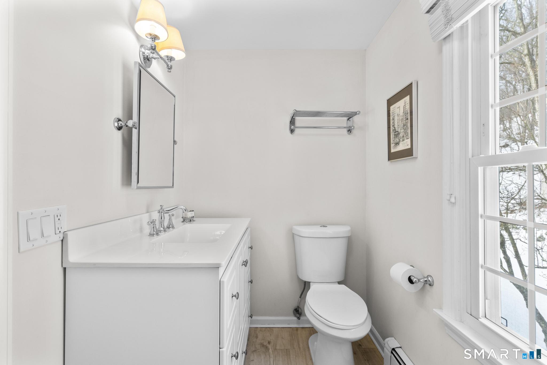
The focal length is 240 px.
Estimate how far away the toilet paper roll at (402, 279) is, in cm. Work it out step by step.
Edge pixels: (393, 265), (421, 287)
Physical size ~ 18.6 cm
Size in pixels = sqrt((421 - 393)**2 + (287 - 265)**2) = 36 px
Distance from the camera = focal length * physical size / size in pixels = 240 * 18.6 / 36 = 124.0 cm
